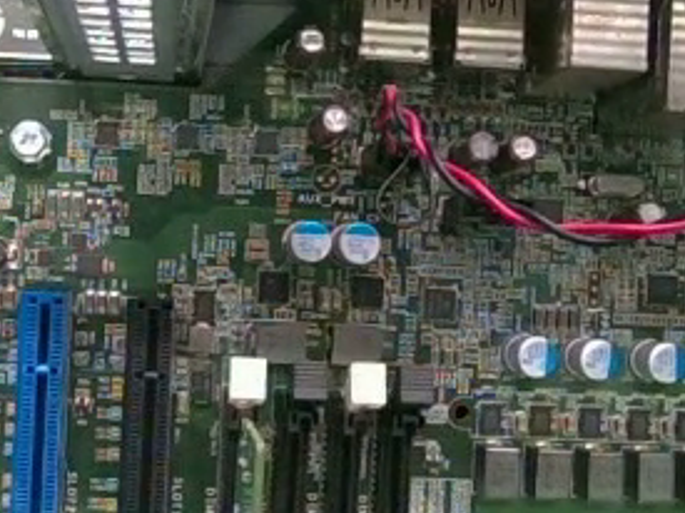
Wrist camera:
Prompt: How far is the motherboard near <170, 384> from where the picture was taken?
Response: 0.191m

Prompt: What's the depth to the surface at <514, 494>?
Response: 0.202m

Prompt: I want to know how far the surface at <53, 454> is from the camera.
Response: 0.184m

Prompt: Is the camera more than 0.4m away from the surface at <392, 33>? (yes/no)
Response: No

Prompt: camera to the surface at <666, 133> distance pls
Response: 0.208m

Prompt: How far is the surface at <397, 439> from where the picture was taken?
Response: 0.196m

